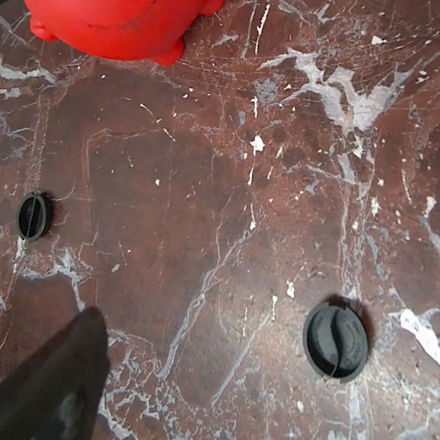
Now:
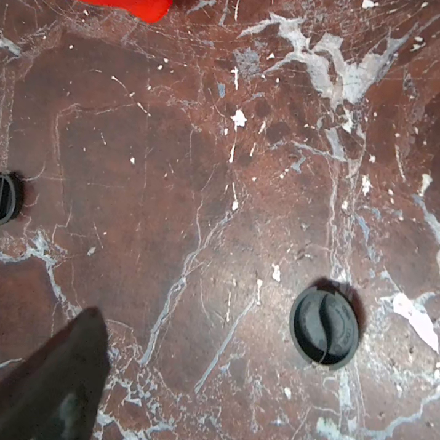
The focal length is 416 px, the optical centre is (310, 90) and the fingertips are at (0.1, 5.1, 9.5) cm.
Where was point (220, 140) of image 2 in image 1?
[239, 164]
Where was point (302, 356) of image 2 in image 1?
[314, 369]
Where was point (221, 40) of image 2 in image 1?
[243, 72]
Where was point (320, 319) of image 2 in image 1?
[331, 333]
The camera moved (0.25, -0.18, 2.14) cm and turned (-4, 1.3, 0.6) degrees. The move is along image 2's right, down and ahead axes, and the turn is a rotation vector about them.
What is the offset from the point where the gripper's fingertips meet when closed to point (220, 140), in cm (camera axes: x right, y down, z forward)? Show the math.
Match in image 1: (239, 164)
Lens distortion: small
With the camera's turn undone = (239, 164) rotated by (4, -1.3, -0.6) degrees = (231, 135)
Disparity in x = 231 - 220 = 11 px
Pixels from centre = 231 - 310 = -79 px
Depth = (focal length · move right - pixels from centre · move ahead) / disparity = (416 · 0.25 - (-79) · 2.14) / 11 = (104 - (-169.06)) / 11 = 273.06 / 11 = 24.8 cm
Right of the camera ≈ -5.4 cm
Down from the camera ≈ 2.8 cm
From the fingertips = (right, down, depth) - fingertips = (-5.4, 2.8, 24.8) - (0.1, 5.1, 9.5) = (-5.5, -2.3, 15.3) cm
Between the fingers? no
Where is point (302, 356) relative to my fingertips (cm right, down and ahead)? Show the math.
Match in image 1: (314, 369)
Lens distortion: small
With the camera's turn undone = (314, 369) rotated by (4, -1.3, -0.6) degrees = (307, 329)
Disparity in y = 329 - 356 = -27 px
Pixels from centre = 329 - 90 = 239 px
Depth = (focal length · move down - pixels from centre · move ahead) / disparity = (416 · (-0.18) - 239 · 2.14) / (-27) = (-74.88 - 511.46) / (-27) = -586.34 / (-27) = 21.7 cm
Right of the camera ≈ -0.4 cm
Down from the camera ≈ 12.9 cm
From the fingertips = (right, down, depth) - fingertips = (-0.4, 12.9, 21.7) - (0.1, 5.1, 9.5) = (-0.5, 7.8, 12.2) cm
Between the fingers? no
